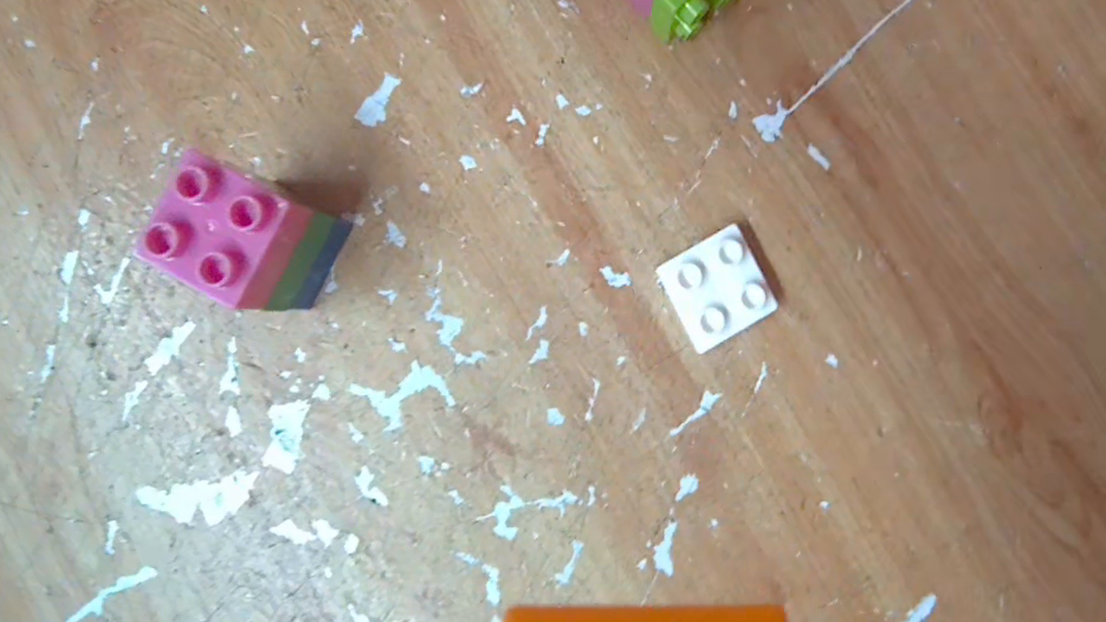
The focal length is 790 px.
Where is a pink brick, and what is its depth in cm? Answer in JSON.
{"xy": [225, 229], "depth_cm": 22.0}
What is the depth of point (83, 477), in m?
0.268
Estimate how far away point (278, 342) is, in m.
0.275
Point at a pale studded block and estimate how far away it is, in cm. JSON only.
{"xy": [713, 279], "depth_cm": 27.8}
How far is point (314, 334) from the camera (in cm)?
27.5
